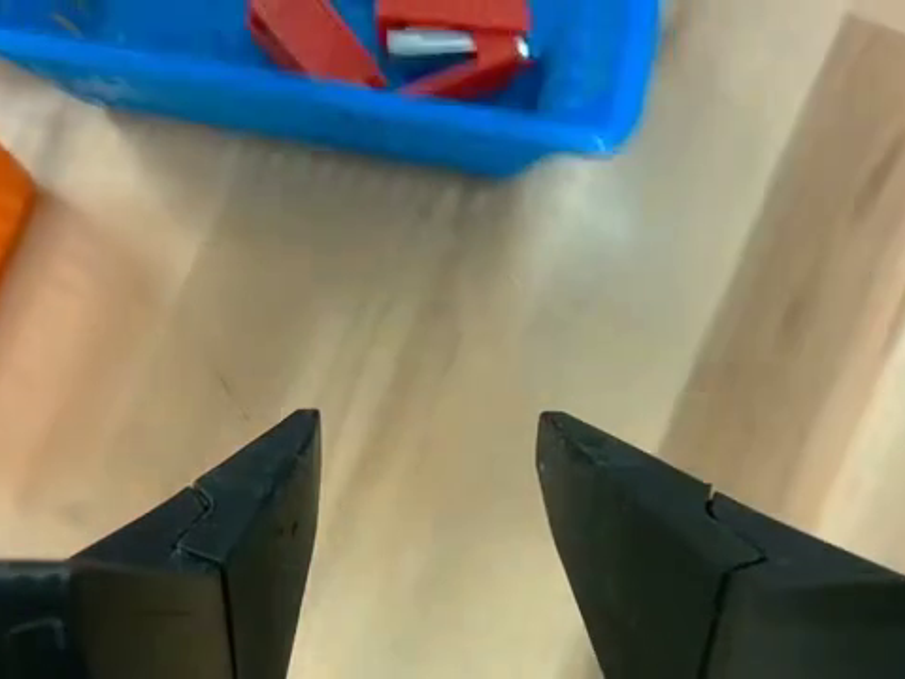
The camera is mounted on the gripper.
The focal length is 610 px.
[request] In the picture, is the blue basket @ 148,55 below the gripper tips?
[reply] No.
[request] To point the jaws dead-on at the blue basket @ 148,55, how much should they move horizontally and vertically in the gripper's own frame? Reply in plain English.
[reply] Adjust 5.4 centimetres left and 6.8 centimetres up.
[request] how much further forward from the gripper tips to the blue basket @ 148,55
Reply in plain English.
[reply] Something like 3.0 centimetres.
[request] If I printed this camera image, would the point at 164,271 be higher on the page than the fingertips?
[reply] Yes.
